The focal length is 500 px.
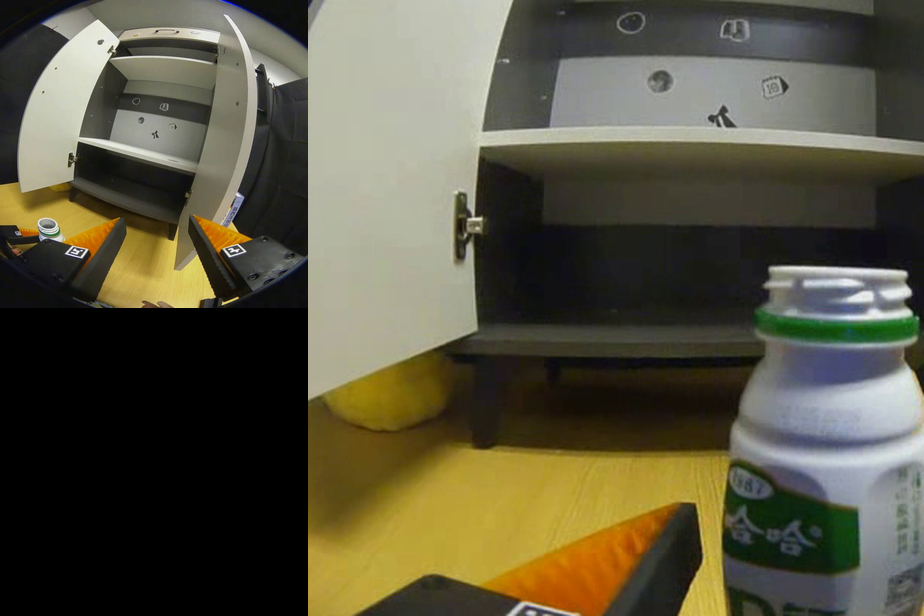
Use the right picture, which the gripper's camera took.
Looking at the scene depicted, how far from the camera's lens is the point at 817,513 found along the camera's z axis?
8.9 cm

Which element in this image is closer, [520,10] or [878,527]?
[878,527]

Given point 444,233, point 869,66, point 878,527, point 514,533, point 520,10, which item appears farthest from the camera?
point 869,66

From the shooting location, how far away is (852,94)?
24.55 inches

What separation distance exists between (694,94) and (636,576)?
72.0cm

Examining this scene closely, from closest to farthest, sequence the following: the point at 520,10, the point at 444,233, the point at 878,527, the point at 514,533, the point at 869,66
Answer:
the point at 878,527, the point at 514,533, the point at 444,233, the point at 520,10, the point at 869,66

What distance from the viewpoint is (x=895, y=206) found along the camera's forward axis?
530 millimetres

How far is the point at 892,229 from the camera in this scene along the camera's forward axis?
543mm

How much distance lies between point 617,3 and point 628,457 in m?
0.736

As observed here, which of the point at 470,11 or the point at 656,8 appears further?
the point at 656,8

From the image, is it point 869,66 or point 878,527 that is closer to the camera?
point 878,527

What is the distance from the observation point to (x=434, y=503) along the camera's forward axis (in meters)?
0.373

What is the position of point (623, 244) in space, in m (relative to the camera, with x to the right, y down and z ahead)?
(0.010, -0.101, 0.694)

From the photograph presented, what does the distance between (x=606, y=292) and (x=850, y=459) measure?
632 millimetres

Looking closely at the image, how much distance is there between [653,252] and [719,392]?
0.782 ft

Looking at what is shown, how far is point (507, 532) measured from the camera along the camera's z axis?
33.5 cm

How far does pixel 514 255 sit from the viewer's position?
1.947ft

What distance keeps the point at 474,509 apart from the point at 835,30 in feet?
2.787

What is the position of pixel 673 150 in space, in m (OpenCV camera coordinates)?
(0.047, -0.168, 0.445)

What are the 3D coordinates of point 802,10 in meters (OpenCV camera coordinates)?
(0.247, -0.543, 0.608)

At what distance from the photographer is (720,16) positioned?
0.636 metres

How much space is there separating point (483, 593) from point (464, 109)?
41.7 cm

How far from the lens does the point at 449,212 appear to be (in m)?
0.402
